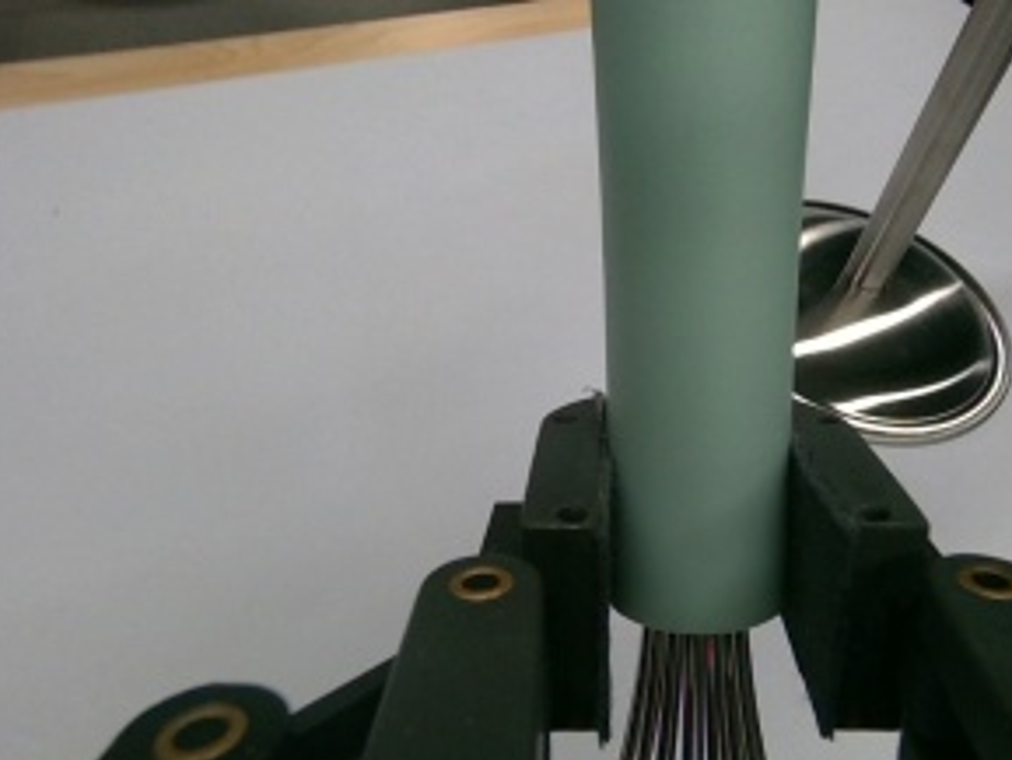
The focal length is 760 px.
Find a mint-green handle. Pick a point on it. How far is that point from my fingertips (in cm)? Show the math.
Where the fingertips would meet: pixel (674, 471), depth ~ 11.4 cm
Mint-green handle: pixel (698, 61), depth ~ 7.5 cm
Forward = object depth - fingertip depth = 7.5 - 11.4 = -3.9 cm
Right of the fingertips ~ -0.1 cm
Down from the fingertips ~ -4.3 cm
Distance = sqrt(forward**2 + right**2 + down**2) = sqrt((-3.9)**2 + (-0.1)**2 + (-4.3)**2) = 5.8 cm
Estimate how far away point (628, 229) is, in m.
0.08
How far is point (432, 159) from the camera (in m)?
0.36
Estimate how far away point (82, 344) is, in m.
0.27
